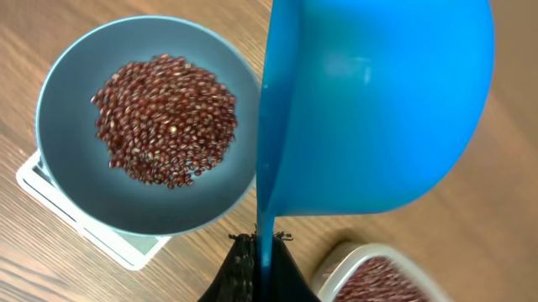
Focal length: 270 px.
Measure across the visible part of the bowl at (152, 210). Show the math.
Actual span ≈ 16.1 cm
Opposite edges: (140, 234), (152, 16)
Apparent span = √((152 − 140)² + (234 − 16)²) = 218 px
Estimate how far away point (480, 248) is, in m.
0.385
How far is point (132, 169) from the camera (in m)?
0.251
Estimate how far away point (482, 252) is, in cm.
38.6
